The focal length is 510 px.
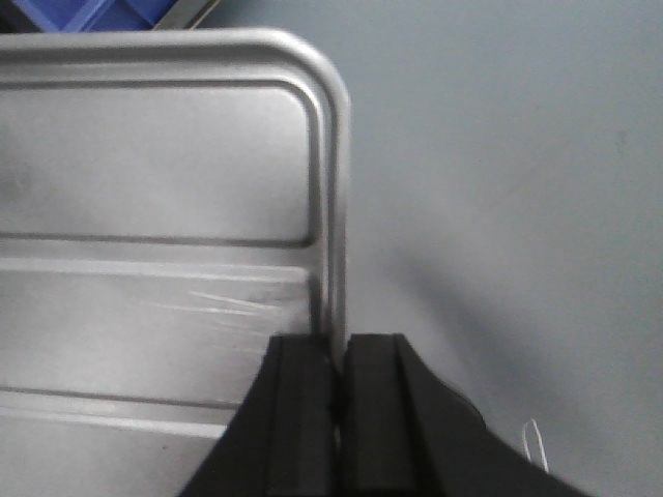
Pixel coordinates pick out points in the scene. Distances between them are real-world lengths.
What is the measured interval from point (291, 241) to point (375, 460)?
5.8 centimetres

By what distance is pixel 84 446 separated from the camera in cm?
14.8

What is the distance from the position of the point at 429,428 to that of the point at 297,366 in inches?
1.17

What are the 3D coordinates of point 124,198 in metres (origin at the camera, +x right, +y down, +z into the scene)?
(-0.049, -0.008, 0.123)

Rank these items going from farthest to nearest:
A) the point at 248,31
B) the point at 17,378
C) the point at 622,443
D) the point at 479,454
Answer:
the point at 622,443
the point at 17,378
the point at 248,31
the point at 479,454

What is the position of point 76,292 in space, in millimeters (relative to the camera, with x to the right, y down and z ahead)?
(-66, 16, 134)

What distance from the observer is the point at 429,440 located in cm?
7.0

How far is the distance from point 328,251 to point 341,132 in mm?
28

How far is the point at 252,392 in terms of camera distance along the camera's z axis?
8.7cm

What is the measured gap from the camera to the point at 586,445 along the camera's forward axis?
35.03 inches

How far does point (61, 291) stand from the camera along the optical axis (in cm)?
13.5

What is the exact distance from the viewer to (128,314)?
135 millimetres

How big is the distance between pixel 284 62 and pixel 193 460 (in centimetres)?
10.9

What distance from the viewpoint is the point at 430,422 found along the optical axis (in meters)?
0.075

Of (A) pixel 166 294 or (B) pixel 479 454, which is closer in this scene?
(B) pixel 479 454

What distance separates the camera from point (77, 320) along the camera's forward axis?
13.7 centimetres

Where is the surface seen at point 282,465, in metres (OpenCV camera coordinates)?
(-0.007, 0.032, 0.070)

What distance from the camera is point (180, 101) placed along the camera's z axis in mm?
114

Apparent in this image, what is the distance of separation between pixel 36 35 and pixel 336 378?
9.3 centimetres

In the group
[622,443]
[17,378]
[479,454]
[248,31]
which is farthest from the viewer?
[622,443]

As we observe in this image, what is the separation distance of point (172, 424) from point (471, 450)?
9.9 cm

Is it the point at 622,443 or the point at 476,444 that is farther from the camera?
the point at 622,443

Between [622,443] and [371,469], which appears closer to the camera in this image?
[371,469]
